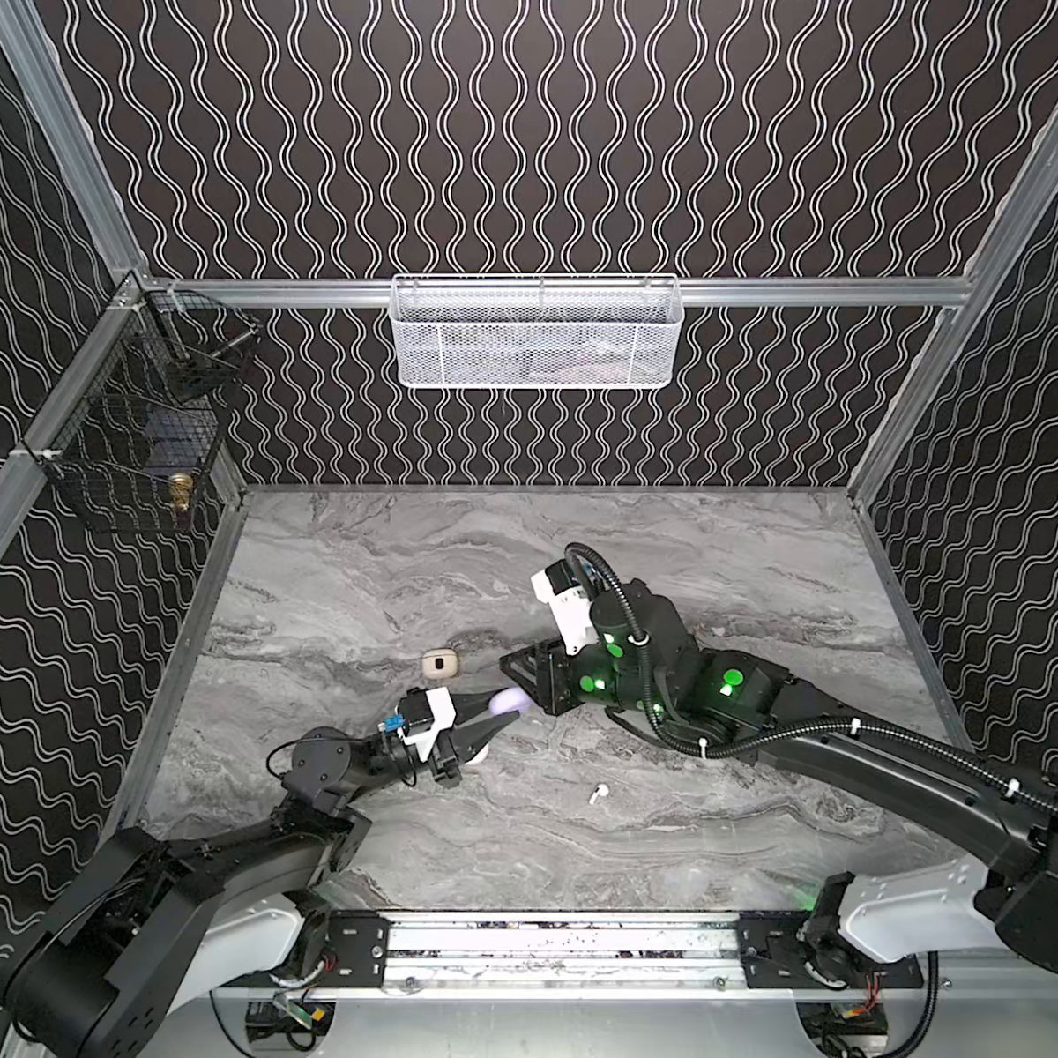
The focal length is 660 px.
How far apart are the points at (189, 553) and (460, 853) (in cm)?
68.8
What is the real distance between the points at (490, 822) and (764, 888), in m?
0.348
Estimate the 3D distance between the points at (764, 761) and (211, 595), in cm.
92.7
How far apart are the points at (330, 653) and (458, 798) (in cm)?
30.3
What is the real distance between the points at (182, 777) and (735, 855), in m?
0.738
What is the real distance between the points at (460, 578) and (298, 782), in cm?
53.6
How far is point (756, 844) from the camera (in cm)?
84.1
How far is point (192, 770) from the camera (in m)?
0.900
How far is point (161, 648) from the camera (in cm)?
103.8
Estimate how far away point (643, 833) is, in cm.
84.8
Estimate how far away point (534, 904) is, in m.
0.797
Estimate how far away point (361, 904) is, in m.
0.797
